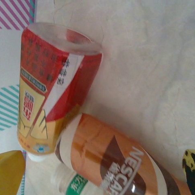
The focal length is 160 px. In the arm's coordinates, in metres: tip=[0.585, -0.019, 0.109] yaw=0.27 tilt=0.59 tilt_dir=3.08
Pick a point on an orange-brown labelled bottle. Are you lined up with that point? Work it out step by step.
Orange-brown labelled bottle: at (126, 162)
Going straight down, the gripper lands at: (148, 111)
Offset right in the picture ≈ -0.003 m
Offset up in the picture ≈ -0.034 m
Picture right, in the arm's axes = (cos(yaw), sin(yaw)) = (cos(0.27), sin(0.27)) = (0.964, 0.267)
Picture up, in the arm's axes = (-sin(yaw), cos(yaw)) = (-0.267, 0.964)
Move = offset right * picture right + offset up * picture up = -0.003 * (0.964, 0.267) + (-0.034) * (-0.267, 0.964) = (0.006, -0.034) m
Target = tip + move = (0.585, -0.019) + (0.006, -0.034) = (0.591, -0.053) m
Length of the move = sqrt(0.006^2 + (-0.034)^2) = 0.035 m
Lined up (within 0.02 m)? 0.035 >= 0.02, so no
